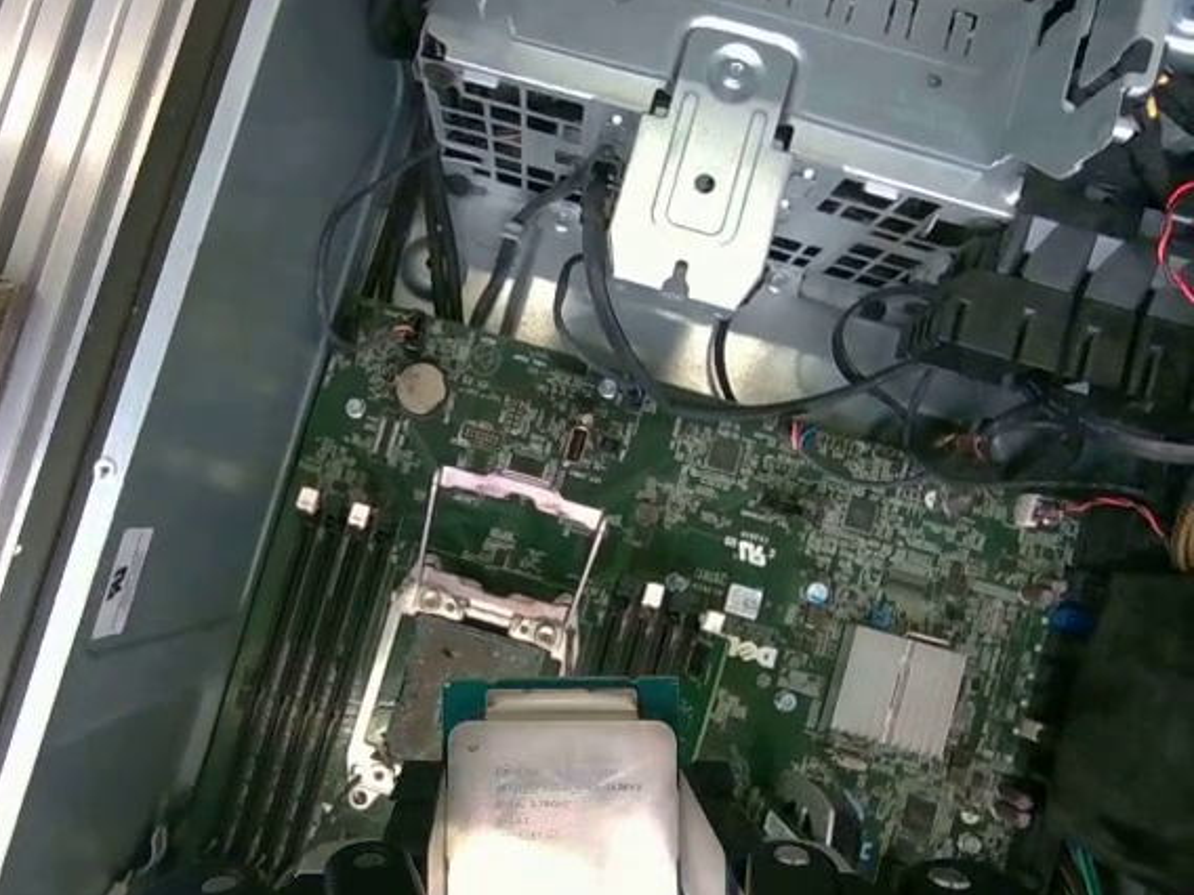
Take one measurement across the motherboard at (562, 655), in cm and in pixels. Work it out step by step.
Actual span ≈ 30.4 cm
Endpoints: (264, 570), (1013, 785)
Apparent span = sqrt((1013 - 264)^2 + (785 - 570)^2) = 779 px
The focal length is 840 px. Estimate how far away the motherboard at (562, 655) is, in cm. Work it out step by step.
Depth = focal length * actual span / apparent span = 840 * 30.4 / 779 = 32.8 cm
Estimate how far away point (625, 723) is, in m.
0.16
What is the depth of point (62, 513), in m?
0.18
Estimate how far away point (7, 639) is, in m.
0.18
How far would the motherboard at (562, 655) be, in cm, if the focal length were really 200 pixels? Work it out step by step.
Depth = focal length * actual span / apparent span = 200 * 30.4 / 779 = 7.8 cm
